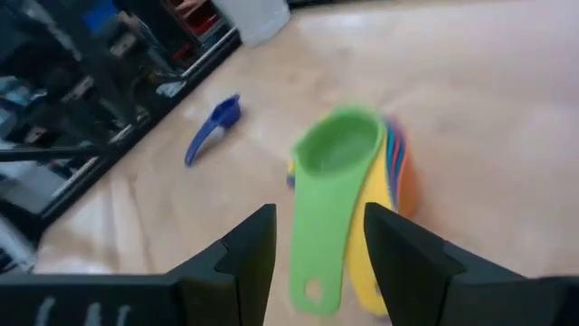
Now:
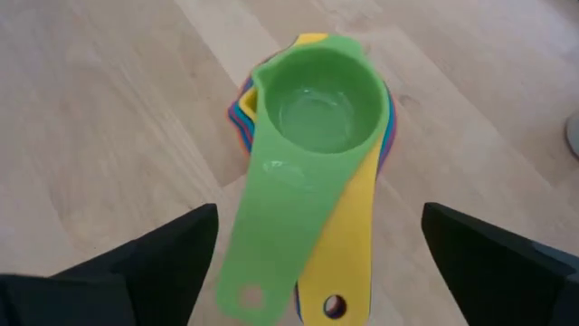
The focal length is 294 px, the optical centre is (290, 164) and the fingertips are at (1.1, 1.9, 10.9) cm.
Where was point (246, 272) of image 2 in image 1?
[304, 270]
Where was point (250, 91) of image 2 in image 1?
[292, 162]
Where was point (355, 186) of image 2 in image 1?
[369, 184]
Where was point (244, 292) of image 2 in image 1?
[307, 286]
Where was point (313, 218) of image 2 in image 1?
[340, 215]
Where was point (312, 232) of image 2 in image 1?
[340, 220]
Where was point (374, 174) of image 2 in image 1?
[384, 171]
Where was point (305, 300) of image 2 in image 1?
[359, 287]
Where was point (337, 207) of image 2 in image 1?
[360, 202]
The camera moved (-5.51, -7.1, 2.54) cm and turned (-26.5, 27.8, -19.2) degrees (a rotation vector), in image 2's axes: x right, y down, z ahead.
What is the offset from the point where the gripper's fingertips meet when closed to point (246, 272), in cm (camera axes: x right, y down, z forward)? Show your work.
Same point in image 1: (304, 270)
Lens distortion: small
Corrected for the turn = (304, 270) rotated by (26.5, -27.8, 19.2) degrees = (140, 106)
Parallax in y = 106 - 272 = -166 px
Pixels from centre = 106 - 164 = -58 px
Depth = (focal length * move down - pixels from centre * move ahead) / parallax = (294 * (-7.1) - (-58) * 2.54) / (-166) = (-2087.4 - (-147.32)) / (-166) = -1940.08 / (-166) = 11.7 cm
Right of the camera = (x - centre x) * depth / focal length = (246 - 290) * 11.7 / 294 = -1.8 cm
Down from the camera = (y - centre y) * depth / focal length = (272 - 164) * 11.7 / 294 = 4.3 cm
From the fingertips = (right, down, depth) - fingertips = (-1.8, 4.3, 11.7) - (1.1, 1.9, 10.9) = (-2.9, 2.4, 0.8) cm
Between the fingers? no
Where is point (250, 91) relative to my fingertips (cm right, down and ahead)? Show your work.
Same point in image 1: (292, 162)
Lens distortion: small
Corrected for the turn = (292, 162) rotated by (26.5, -27.8, 19.2) degrees = (156, -24)
Parallax in y = -24 - 91 = -115 px
Pixels from centre = -24 - 164 = -188 px
Depth = (focal length * move down - pixels from centre * move ahead) / parallax = (294 * (-7.1) - (-188) * 2.54) / (-115) = (-2087.4 - (-477.52)) / (-115) = -1609.88 / (-115) = 14.0 cm
Right of the camera = (x - centre x) * depth / focal length = (250 - 290) * 14.0 / 294 = -1.9 cm
Down from the camera = (y - centre y) * depth / focal length = (91 - 164) * 14.0 / 294 = -3.5 cm
From the fingertips = (right, down, depth) - fingertips = (-1.9, -3.5, 14.0) - (1.1, 1.9, 10.9) = (-3.0, -5.4, 3.1) cm
Between the fingers? no
